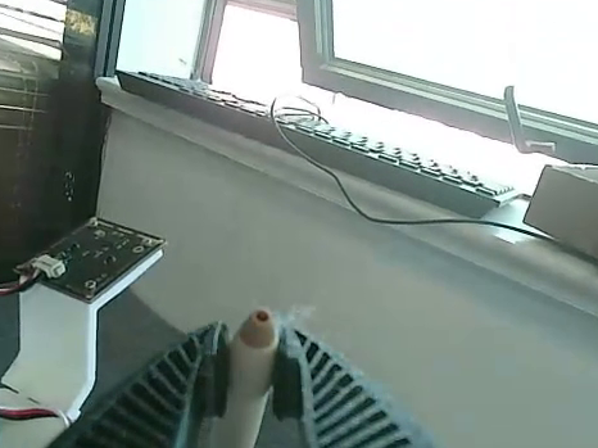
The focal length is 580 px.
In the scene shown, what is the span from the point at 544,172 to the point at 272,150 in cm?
24.3

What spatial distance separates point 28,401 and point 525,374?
0.40 meters

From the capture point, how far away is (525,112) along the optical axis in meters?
0.81

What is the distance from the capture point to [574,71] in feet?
2.47

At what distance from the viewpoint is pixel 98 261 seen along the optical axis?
20.9 centimetres

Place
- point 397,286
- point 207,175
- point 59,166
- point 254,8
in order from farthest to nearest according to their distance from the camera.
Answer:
point 254,8, point 59,166, point 207,175, point 397,286

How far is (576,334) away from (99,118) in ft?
1.99

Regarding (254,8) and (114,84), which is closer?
(114,84)

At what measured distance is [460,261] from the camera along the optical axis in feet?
1.62

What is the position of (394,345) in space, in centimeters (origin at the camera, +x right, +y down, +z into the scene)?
(9.0, 11.5, 54.9)

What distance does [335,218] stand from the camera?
1.843 ft

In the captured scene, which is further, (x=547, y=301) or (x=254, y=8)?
(x=254, y=8)

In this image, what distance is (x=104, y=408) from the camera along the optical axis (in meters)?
0.09

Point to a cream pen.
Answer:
(240, 407)

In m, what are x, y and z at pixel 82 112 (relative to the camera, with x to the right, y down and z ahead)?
(-0.284, -0.147, 0.755)

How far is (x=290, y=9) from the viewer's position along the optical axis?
1167 mm

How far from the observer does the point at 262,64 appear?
1241 millimetres

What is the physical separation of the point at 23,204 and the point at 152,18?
29.0 cm
